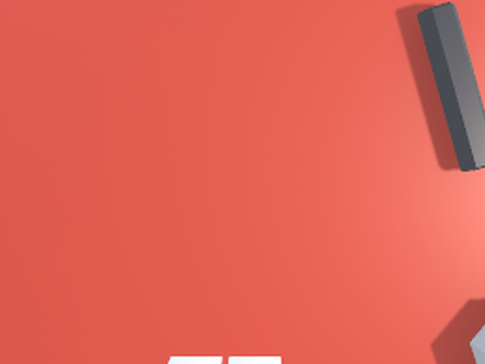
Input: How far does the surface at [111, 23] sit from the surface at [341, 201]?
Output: 6.9 cm
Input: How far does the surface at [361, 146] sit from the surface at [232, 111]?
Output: 3.2 cm
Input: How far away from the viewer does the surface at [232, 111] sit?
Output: 16.8 cm
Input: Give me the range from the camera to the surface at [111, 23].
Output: 16.6 cm
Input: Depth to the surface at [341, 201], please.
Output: 17.0 cm
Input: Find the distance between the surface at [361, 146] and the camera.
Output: 17.0 cm
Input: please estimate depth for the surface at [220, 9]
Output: 16.7 cm
